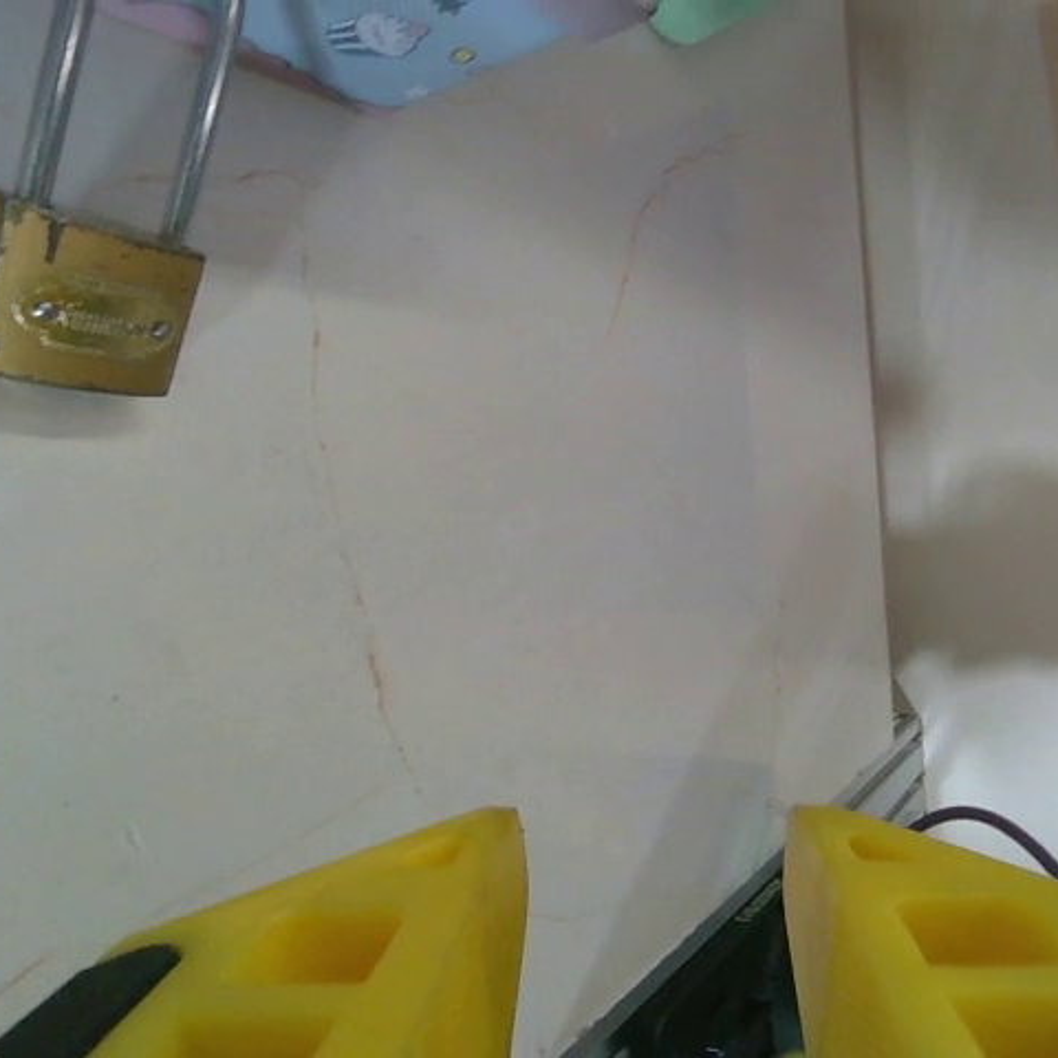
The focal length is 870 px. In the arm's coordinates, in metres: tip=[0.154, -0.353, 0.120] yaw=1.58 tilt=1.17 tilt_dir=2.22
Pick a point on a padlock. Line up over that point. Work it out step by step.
Padlock: pixel (80, 296)
Spot straight below the gripper: (96, 785)
Gap right in the picture ≈ -0.018 m
Gap up in the picture ≈ 0.075 m
Picture right, in the arm's axes = (cos(yaw), sin(yaw)) = (cos(1.58), sin(1.58)) = (-0.009, 1.000)
Picture up, in the arm's axes = (-sin(yaw), cos(yaw)) = (-1.000, -0.009)
Move = gap right × picture right + gap up × picture up = -0.018 × (-0.009, 1.000) + 0.075 × (-1.000, -0.009) = (-0.075, -0.019) m
Target = tip + move = (0.154, -0.353) + (-0.075, -0.019) = (0.079, -0.372) m
Length of the move = √((-0.075)² + (-0.019)²) = 0.077 m
Lined up before moving (within 0.02 m)? 0.077 ≥ 0.02, so no
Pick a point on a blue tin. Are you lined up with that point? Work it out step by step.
Blue tin: pixel (444, 34)
Spot straight below the gripper: (96, 785)
Gap right in the picture ≈ 0.032 m
Gap up in the picture ≈ 0.143 m
Picture right, in the arm's axes = (cos(yaw), sin(yaw)) = (cos(1.58), sin(1.58)) = (-0.009, 1.000)
Picture up, in the arm's axes = (-sin(yaw), cos(yaw)) = (-1.000, -0.009)
Move = gap right × picture right + gap up × picture up = 0.032 × (-0.009, 1.000) + 0.143 × (-1.000, -0.009) = (-0.143, 0.031) m
Target = tip + move = (0.154, -0.353) + (-0.143, 0.031) = (0.011, -0.322) m
Length of the move = √((-0.143)² + 0.031²) = 0.146 m
Lined up (within 0.02 m)? 0.146 ≥ 0.02, so no
